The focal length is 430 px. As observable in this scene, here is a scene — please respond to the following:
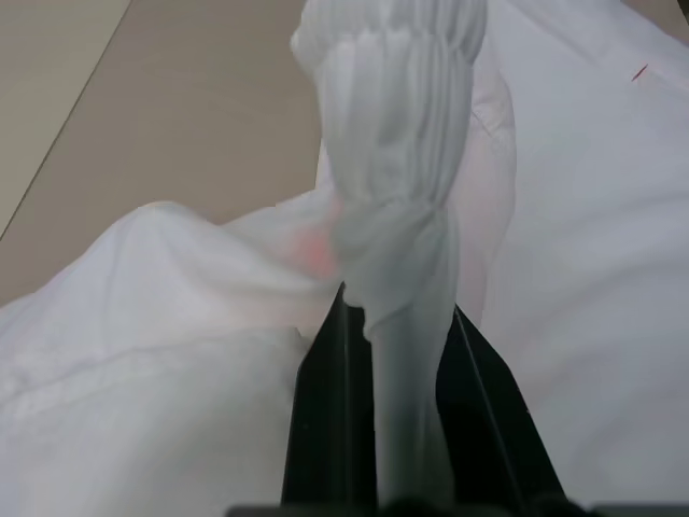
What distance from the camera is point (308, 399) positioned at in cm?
6.3

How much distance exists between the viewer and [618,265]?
179 mm

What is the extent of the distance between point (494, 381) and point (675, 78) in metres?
0.23

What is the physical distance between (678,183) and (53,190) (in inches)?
12.41

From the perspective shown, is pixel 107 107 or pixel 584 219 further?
pixel 107 107

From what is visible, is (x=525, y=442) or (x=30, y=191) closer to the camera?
(x=525, y=442)

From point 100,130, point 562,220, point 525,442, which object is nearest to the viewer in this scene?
point 525,442

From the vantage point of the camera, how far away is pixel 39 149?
0.816 ft

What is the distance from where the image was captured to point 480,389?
64 mm

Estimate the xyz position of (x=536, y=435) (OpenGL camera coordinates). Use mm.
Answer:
(29, -26, -61)

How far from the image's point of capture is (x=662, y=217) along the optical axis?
0.19 meters

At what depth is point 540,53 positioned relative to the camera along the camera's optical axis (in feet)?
0.76

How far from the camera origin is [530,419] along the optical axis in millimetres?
63

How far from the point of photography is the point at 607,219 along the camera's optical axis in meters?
0.19

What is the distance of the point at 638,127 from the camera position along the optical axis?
204 millimetres

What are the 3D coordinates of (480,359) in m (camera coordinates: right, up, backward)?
(0.022, -0.016, -0.067)

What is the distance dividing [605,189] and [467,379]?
173 mm

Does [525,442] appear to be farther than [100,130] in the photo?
No

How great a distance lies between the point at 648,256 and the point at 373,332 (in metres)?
0.17

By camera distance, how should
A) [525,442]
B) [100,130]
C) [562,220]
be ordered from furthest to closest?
1. [100,130]
2. [562,220]
3. [525,442]

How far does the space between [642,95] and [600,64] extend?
0.03m

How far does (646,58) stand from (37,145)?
34.3 centimetres

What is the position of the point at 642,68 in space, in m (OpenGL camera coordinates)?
(0.156, 0.099, -0.215)
